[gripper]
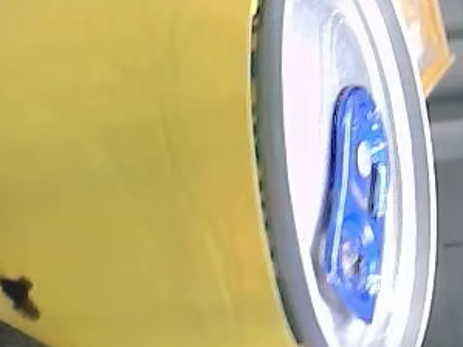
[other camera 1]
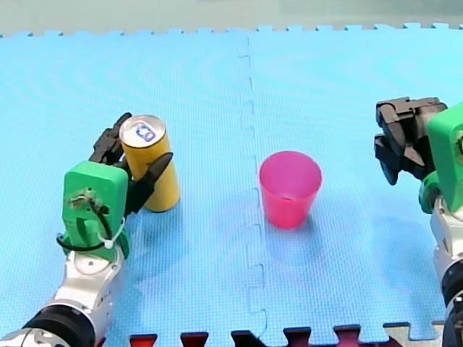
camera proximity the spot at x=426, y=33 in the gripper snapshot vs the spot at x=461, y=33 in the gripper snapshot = spot at x=426, y=33 in the gripper snapshot
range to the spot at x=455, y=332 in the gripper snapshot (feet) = 8.4
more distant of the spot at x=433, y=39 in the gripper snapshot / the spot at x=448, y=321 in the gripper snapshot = spot at x=448, y=321 in the gripper snapshot
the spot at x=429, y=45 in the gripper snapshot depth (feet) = 6.1
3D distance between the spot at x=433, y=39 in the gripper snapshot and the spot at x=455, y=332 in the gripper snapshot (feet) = 3.2
